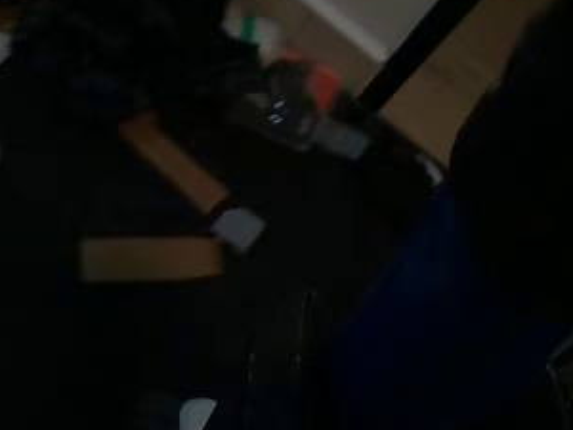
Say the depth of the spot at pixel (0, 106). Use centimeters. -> 80.3 centimeters
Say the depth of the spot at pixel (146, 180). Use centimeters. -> 83.3 centimeters
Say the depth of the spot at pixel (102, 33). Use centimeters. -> 83.9 centimeters
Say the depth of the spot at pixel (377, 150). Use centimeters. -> 96.1 centimeters
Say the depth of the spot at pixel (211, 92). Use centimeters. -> 84.3 centimeters
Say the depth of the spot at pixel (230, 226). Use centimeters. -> 84.4 centimeters
